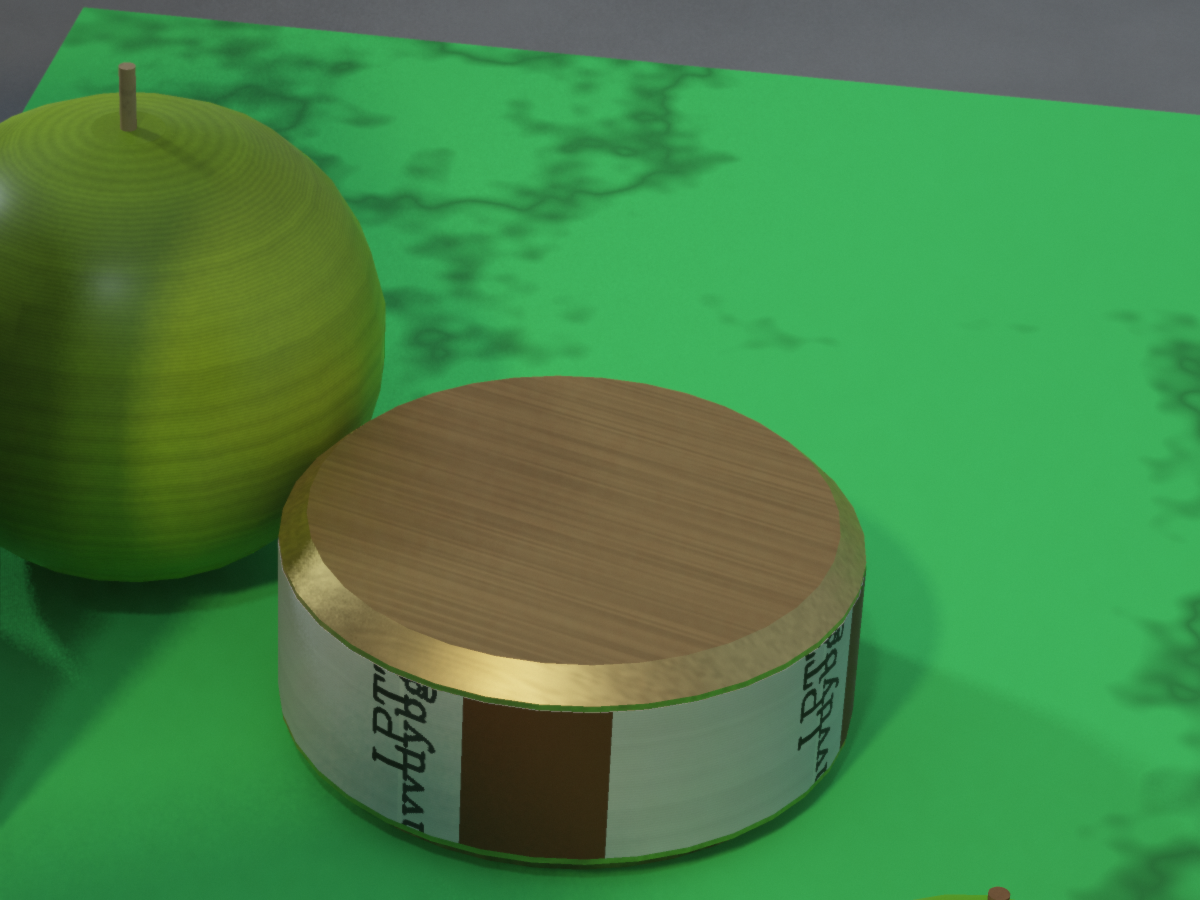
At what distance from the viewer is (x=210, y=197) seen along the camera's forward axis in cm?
56.0

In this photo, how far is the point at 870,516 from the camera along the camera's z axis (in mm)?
620

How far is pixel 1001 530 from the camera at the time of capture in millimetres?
618

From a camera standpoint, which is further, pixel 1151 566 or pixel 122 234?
pixel 1151 566

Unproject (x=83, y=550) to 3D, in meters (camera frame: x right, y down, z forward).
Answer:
(-0.077, 0.015, 0.568)

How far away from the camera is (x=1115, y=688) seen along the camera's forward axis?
1.908 feet

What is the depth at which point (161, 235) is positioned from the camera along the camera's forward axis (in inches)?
21.81

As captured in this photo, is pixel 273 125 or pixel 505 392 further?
pixel 273 125

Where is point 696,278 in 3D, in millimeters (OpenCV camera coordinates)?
(17, -31, 685)

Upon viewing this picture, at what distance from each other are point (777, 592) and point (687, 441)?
0.135ft

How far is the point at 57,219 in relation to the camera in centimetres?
55.5

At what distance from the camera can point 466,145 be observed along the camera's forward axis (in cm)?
72.5

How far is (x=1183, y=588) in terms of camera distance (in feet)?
1.988

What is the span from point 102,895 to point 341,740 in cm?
4.0

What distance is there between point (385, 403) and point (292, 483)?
7.4 centimetres

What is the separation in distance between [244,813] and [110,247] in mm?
84
